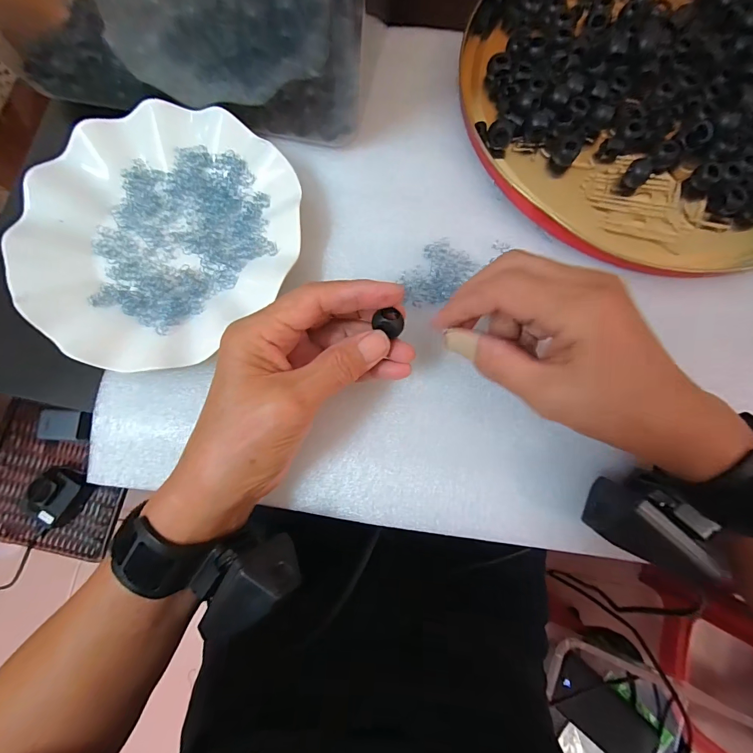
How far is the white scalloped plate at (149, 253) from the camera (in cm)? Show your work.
Edge pixels: (1, 236), (301, 236)
True size: about 20.0 cm
Apparent size = 301 - 1 = 300 px
Focal length: about 390 px
Depth = focal length * true size / apparent size = 390 * 20.0 / 300 = 26.0 cm
